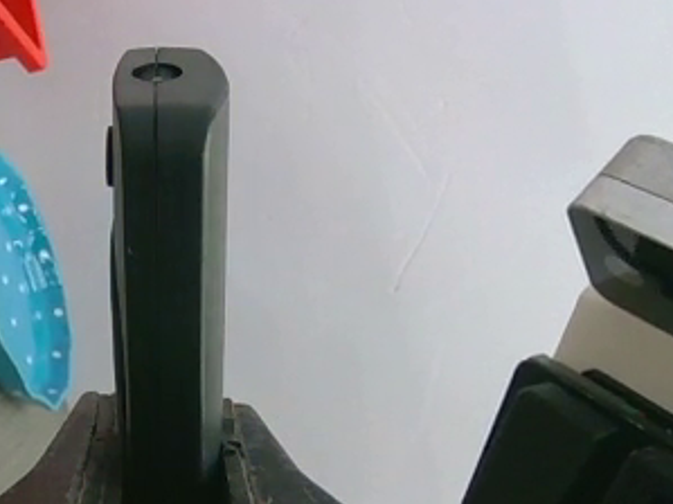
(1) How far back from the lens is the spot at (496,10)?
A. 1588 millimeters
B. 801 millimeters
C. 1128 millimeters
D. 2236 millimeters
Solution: B
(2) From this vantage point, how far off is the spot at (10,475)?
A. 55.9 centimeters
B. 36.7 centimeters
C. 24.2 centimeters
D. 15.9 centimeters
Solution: A
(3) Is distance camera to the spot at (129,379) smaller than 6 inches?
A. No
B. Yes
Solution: B
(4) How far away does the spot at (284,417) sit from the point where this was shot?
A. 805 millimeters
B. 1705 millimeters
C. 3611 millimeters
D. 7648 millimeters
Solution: A
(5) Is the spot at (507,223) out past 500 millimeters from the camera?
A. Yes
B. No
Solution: A
